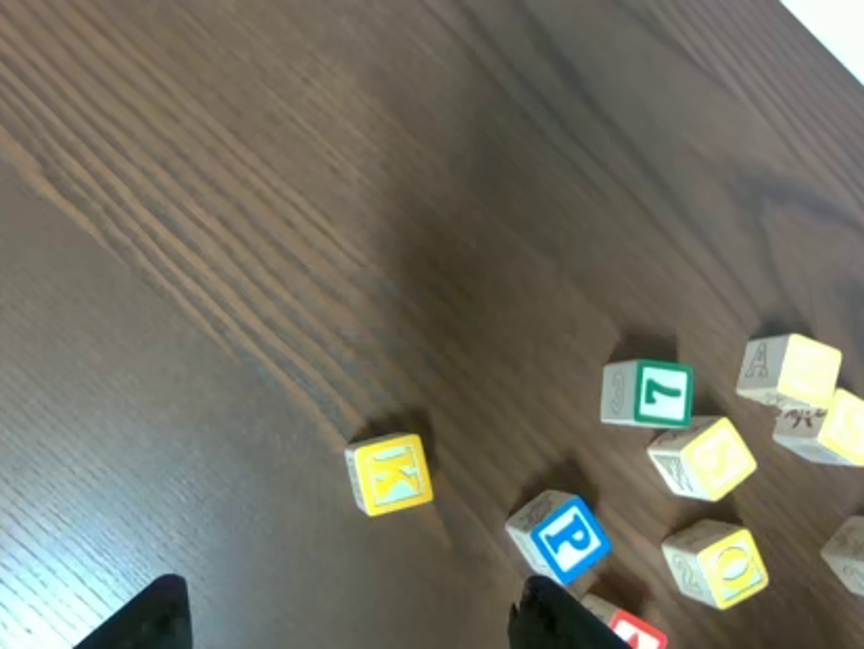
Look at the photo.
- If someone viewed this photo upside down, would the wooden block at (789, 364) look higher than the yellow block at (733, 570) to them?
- no
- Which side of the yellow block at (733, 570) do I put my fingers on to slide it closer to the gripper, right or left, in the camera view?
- right
